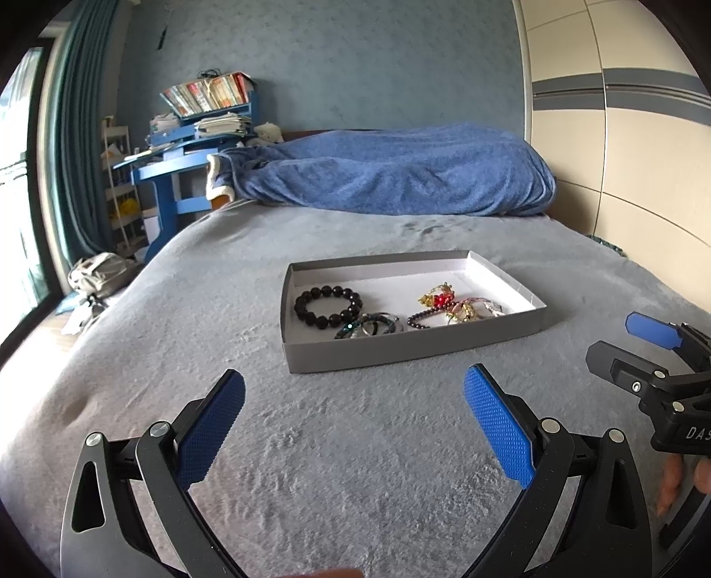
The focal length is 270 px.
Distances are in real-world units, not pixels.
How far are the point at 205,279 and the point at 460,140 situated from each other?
1147mm

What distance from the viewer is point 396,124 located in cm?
152.2

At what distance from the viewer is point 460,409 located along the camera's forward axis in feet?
0.65

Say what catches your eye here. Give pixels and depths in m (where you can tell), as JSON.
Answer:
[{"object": "thin dark red bead strand", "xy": [422, 318]}, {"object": "crumpled blue blanket", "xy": [400, 174], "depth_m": 0.922}, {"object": "shallow grey tray", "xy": [400, 351], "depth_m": 0.245}, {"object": "dark teal bracelet", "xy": [371, 326]}, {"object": "grey bed cover", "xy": [356, 467], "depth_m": 0.159}, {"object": "black bead bracelet", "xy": [328, 306]}]

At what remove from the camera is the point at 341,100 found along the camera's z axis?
1.43 metres

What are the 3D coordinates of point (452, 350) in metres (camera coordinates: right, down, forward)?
(0.097, 0.056, 0.258)

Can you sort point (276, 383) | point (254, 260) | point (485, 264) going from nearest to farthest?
point (276, 383)
point (485, 264)
point (254, 260)

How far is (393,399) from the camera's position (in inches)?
8.39

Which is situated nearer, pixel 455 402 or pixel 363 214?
pixel 455 402

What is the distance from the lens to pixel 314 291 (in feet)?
1.18

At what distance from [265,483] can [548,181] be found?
1.23 meters

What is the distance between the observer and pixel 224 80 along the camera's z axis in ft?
3.75

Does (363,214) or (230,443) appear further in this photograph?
(363,214)

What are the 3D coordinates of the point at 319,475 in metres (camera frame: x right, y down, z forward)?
(-0.024, 0.121, 0.152)

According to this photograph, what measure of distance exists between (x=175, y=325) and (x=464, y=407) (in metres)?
0.34

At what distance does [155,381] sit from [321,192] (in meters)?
0.86

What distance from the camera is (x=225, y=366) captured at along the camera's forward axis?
0.800 ft

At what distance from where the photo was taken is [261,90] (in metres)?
1.35
